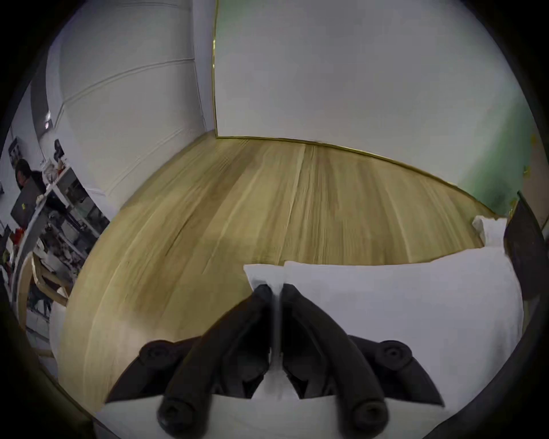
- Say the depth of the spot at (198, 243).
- around 0.150 metres
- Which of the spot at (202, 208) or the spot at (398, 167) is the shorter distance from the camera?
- the spot at (202, 208)
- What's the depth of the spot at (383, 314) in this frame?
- around 0.099 metres
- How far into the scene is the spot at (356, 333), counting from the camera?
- around 0.092 metres
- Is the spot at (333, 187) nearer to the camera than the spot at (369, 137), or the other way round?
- the spot at (333, 187)
